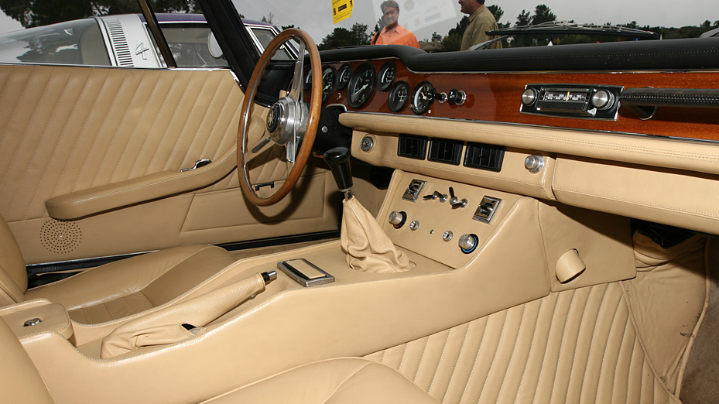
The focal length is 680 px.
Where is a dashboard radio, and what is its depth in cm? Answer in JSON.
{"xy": [571, 101], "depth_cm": 110.4}
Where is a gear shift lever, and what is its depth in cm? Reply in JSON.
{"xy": [361, 224], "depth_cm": 126.8}
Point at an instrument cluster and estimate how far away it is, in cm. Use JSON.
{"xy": [371, 86], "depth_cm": 152.8}
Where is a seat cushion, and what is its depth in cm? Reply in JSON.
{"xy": [134, 283], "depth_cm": 150.3}
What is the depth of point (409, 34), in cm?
150.9
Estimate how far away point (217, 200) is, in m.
1.912
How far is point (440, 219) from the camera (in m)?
1.414
